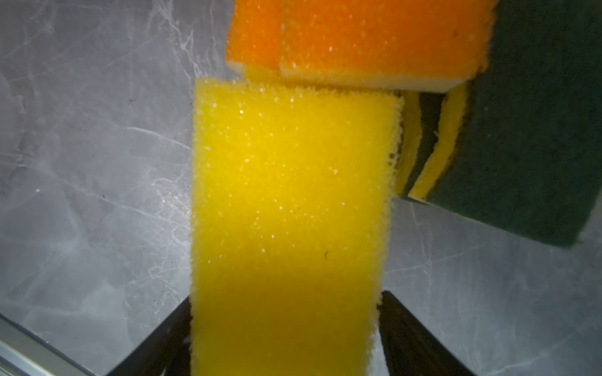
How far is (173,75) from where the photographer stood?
12.9cm

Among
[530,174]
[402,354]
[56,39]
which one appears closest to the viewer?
[402,354]

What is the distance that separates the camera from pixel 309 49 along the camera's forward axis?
68 millimetres

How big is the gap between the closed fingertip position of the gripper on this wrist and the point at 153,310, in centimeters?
11.4

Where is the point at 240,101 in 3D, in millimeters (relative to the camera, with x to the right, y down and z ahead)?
(-17, -24, 68)

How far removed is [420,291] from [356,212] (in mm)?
119

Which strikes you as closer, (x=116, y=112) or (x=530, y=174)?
(x=530, y=174)

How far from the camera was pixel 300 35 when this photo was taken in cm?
6.8

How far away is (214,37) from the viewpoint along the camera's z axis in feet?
0.416

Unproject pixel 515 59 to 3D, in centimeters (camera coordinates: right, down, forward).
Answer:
(8.7, -4.5, 8.3)

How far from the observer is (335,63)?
0.226 feet

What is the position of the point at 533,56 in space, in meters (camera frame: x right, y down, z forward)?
(0.094, -0.046, 0.082)

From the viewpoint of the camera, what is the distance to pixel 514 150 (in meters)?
0.085

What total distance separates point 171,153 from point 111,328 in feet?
0.408

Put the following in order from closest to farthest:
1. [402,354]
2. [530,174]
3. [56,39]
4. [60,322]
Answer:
[402,354] < [530,174] < [56,39] < [60,322]

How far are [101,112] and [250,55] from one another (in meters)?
0.110

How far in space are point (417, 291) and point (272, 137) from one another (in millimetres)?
149

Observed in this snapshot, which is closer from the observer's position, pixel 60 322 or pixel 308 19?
pixel 308 19

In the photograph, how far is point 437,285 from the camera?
0.147m

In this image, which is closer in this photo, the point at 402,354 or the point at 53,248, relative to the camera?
the point at 402,354

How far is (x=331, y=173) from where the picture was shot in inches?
2.77

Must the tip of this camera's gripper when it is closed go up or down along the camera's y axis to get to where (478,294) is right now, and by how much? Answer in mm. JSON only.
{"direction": "down", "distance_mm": 24}

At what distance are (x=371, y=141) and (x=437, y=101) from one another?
0.066 meters

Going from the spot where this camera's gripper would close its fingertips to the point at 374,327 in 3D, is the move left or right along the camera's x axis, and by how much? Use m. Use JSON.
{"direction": "right", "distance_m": 0.033}

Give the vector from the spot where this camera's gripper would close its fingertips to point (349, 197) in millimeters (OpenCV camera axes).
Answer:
(20, -46, -23)

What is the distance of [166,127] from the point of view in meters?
0.132
